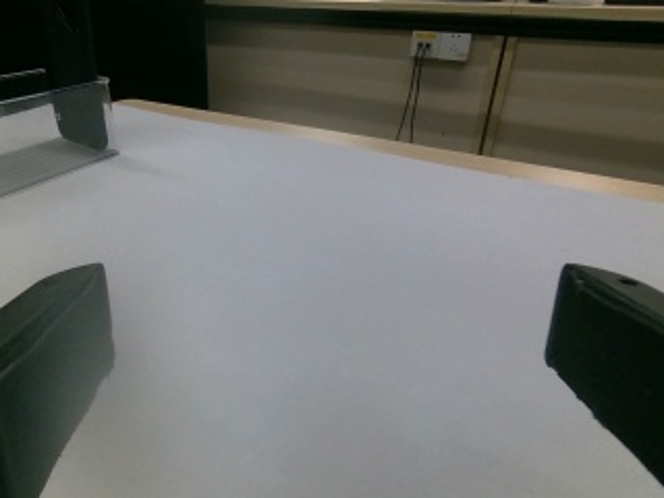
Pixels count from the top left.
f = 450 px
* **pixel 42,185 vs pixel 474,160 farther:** Pixel 474,160
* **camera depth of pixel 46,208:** 33.4 centimetres
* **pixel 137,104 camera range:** 63.6 centimetres
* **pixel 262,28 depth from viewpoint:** 159.4 centimetres
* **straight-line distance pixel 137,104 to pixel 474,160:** 47.1 centimetres
